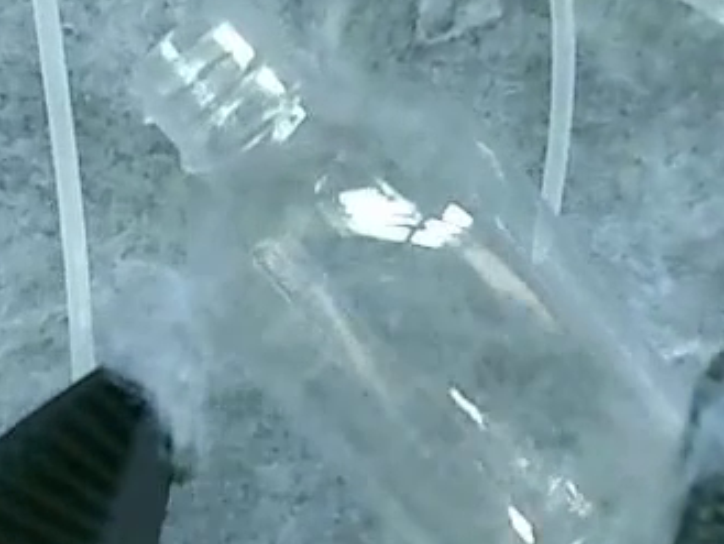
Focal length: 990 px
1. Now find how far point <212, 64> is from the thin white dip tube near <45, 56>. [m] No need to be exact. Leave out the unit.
0.02
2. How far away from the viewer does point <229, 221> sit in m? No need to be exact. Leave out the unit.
0.14
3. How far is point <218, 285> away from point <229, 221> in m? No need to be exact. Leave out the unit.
0.01
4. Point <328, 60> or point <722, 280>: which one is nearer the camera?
point <328, 60>
